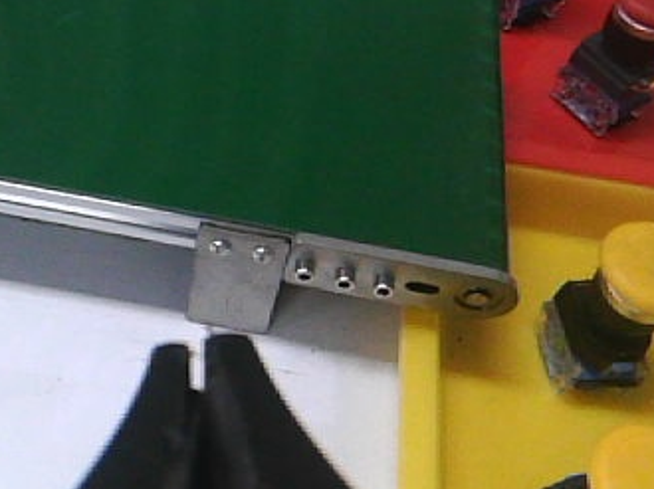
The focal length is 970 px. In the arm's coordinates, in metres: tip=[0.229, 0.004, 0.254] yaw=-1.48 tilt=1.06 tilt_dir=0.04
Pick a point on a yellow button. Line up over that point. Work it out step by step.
Yellow button: pixel (651, 488)
Where the gripper would land: below the image
Gap right in the image ≈ 0.143 m
Gap up in the image ≈ 0.057 m
Image right, in the arm's axes = (cos(yaw), sin(yaw)) = (cos(-1.48), sin(-1.48)) = (0.091, -0.996)
Image up, in the arm's axes = (-sin(yaw), cos(yaw)) = (0.996, 0.091)
Move = gap right × image right + gap up × image up = 0.143 × (0.091, -0.996) + 0.057 × (0.996, 0.091) = (0.070, -0.137) m
New position = tip + move = (0.229, 0.004) + (0.070, -0.137) = (0.299, -0.133) m
Distance to move = √(0.070² + (-0.137)²) = 0.154 m
Lined up to begin with (within 0.02 m)? 0.154 ≥ 0.02, so no
